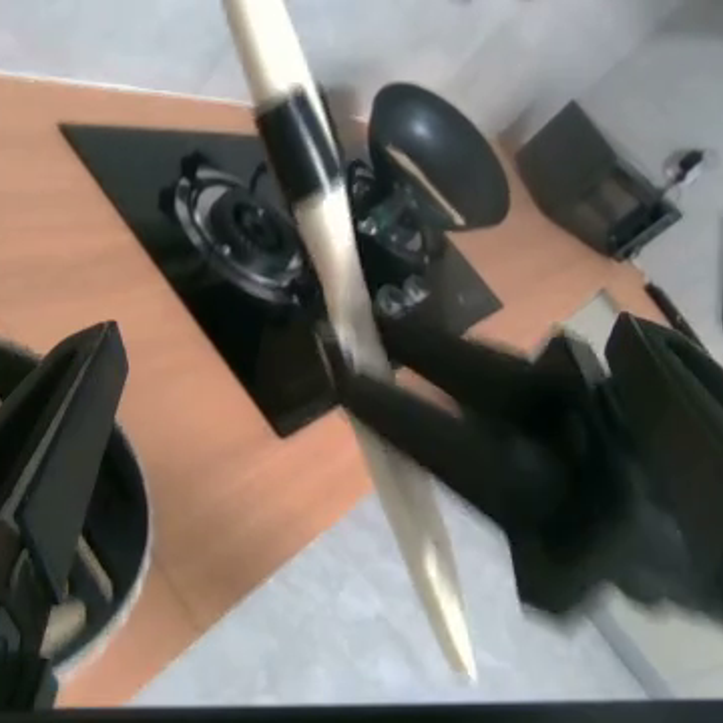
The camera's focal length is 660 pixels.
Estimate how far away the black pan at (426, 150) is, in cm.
101.5
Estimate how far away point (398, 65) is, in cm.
113.8
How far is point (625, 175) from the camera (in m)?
1.610
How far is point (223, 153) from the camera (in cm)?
86.8
